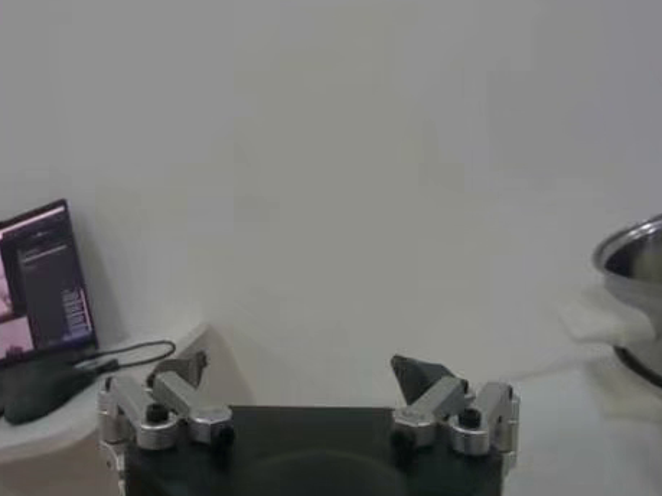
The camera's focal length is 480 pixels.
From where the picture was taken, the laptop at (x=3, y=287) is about 80.2 cm away.
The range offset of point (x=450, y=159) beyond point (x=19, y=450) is 25.8 cm.
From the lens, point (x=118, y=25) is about 75.4 cm away.
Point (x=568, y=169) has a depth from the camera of 65.7 cm.
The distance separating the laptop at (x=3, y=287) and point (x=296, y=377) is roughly 55.8 cm.
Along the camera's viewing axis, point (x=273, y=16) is 70.9 cm out.
